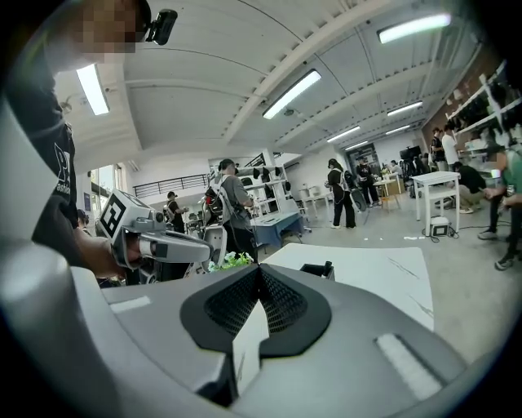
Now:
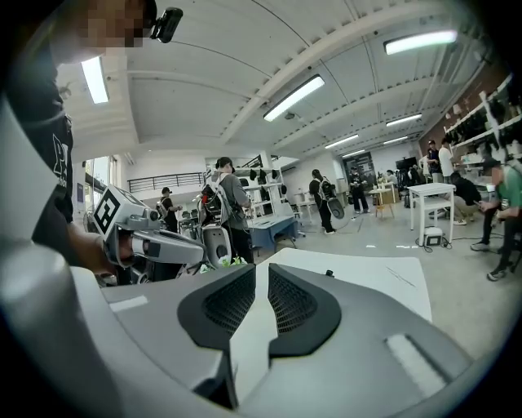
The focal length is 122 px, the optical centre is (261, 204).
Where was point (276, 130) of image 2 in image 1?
[277, 127]
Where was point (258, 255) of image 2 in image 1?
[265, 252]
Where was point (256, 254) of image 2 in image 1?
[263, 251]
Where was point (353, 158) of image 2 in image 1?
[356, 150]
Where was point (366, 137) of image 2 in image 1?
[368, 128]
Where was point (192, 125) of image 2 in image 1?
[192, 128]
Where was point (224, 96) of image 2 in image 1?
[222, 98]
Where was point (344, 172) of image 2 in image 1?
[348, 165]
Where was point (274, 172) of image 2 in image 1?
[277, 169]
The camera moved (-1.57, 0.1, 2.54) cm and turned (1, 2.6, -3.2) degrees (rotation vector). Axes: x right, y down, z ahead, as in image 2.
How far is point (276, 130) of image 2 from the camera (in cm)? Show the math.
Same point in image 1: (277, 127)
Lens distortion: too large to triangulate
Depth ≈ 313.3 cm
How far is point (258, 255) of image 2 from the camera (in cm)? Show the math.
Same point in image 1: (265, 252)
Lens distortion: small
Corrected for the turn = (265, 252) rotated by (-1, -2.6, 3.2) degrees = (257, 254)
Shift in x = 257 − 258 = -1 px, too small to triangulate
Depth ≈ 237.1 cm
